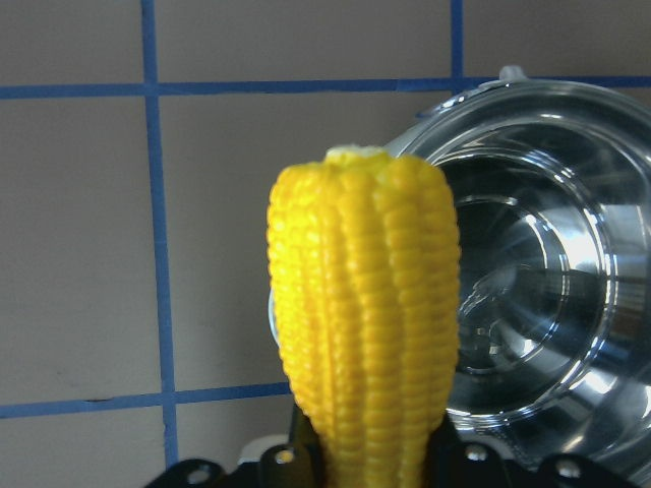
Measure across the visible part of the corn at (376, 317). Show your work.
Actual size ≈ 4.7 cm
Edges: (276, 317), (455, 317)
Apparent size = 455 - 276 = 179 px
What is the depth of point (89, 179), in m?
0.355
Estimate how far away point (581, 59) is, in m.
0.392
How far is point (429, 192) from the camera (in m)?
0.114
